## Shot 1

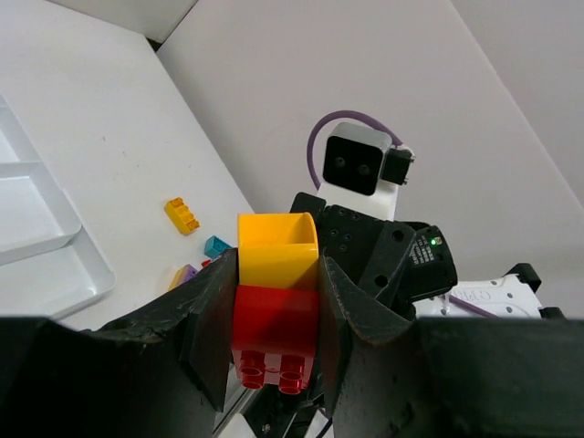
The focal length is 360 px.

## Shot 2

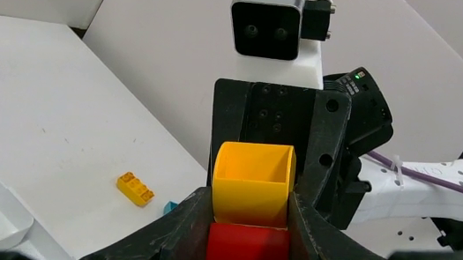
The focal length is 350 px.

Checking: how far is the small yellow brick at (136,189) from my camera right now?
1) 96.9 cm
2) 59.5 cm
2) 59.5 cm
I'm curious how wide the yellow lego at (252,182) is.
3.2 cm
